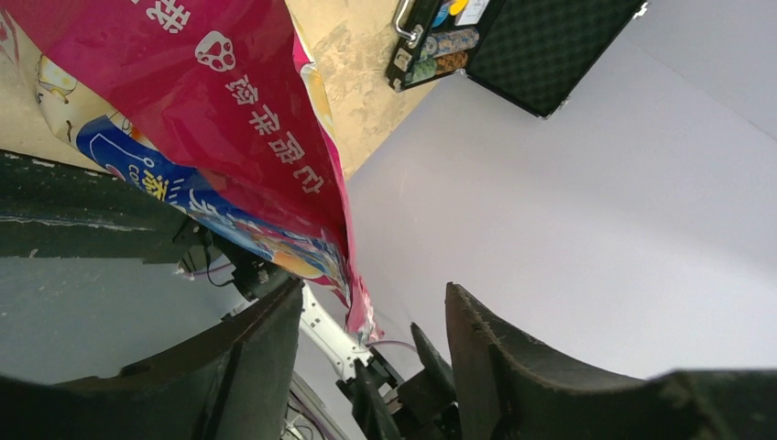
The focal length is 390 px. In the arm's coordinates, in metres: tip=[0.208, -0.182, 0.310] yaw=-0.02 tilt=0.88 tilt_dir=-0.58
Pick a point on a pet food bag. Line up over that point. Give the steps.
Pet food bag: at (173, 84)
Where the gripper would land: (341, 256)
Error right in the image ≈ 0.002 m
Error up in the image ≈ -0.012 m (as if seen from straight overhead; perspective puts the point's pixel above the landing spot)
Image right, in the arm's axes = (cos(yaw), sin(yaw)) = (cos(-0.02), sin(-0.02)) = (1.000, -0.020)
Image up, in the arm's axes = (-sin(yaw), cos(yaw)) = (0.020, 1.000)
Move = error right × image right + error up × image up = 0.002 × (1.000, -0.020) + (-0.012) × (0.020, 1.000) = (0.002, -0.012) m
Target = tip + move = (0.208, -0.182) + (0.002, -0.012) = (0.210, -0.194) m
Length of the move = √(0.002² + (-0.012)²) = 0.012 m
Lined up before moving (within 0.02 m)? 0.012 < 0.02, so yes
